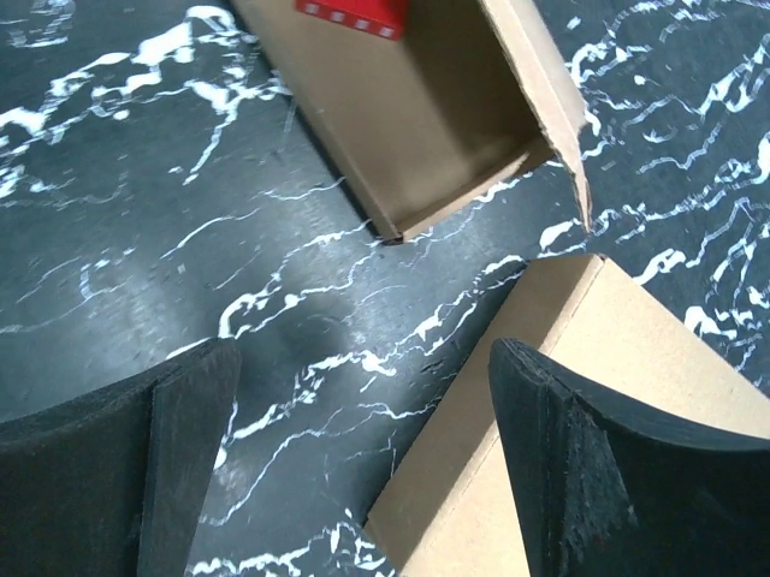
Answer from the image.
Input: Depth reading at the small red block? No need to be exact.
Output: I'd say 10 inches.
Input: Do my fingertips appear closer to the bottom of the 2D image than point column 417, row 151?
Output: Yes.
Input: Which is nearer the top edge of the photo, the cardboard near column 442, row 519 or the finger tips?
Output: The finger tips are closer to the top edge than the cardboard near column 442, row 519.
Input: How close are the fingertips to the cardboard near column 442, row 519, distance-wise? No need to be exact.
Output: Distance is 5 inches.
